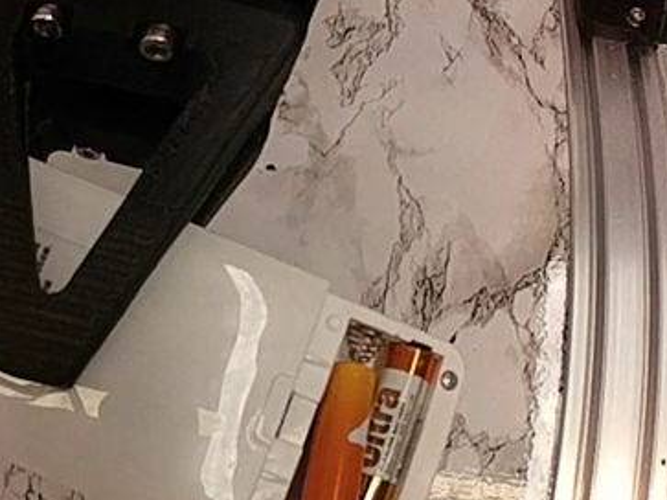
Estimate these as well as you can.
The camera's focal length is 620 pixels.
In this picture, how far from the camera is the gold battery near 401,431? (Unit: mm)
117
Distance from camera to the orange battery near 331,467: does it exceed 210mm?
No.
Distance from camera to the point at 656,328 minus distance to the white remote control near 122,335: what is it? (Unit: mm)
166
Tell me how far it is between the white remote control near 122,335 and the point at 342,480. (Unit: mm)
47
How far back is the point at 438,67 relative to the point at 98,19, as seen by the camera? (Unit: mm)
231
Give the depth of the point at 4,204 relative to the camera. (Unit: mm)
96
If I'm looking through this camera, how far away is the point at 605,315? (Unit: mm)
275
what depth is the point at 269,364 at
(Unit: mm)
111
